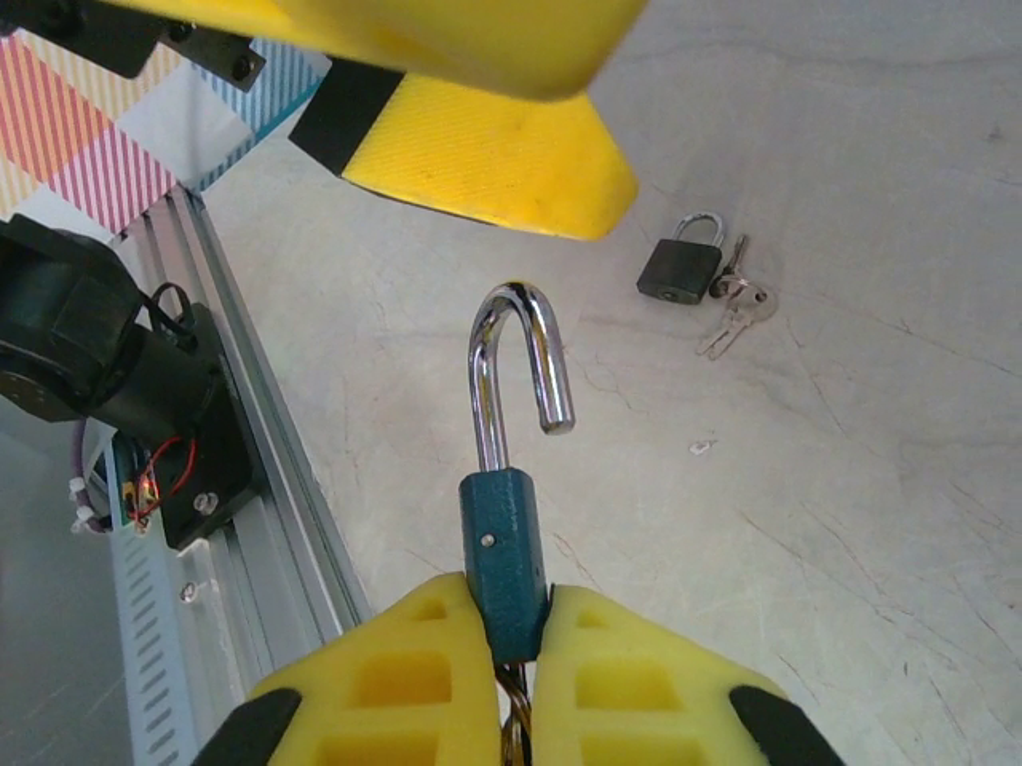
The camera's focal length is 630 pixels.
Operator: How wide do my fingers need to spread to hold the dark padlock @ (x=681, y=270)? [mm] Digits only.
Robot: 34
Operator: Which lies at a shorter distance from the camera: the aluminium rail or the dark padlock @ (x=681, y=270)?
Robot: dark padlock
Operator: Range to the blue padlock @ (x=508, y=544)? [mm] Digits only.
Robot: 81
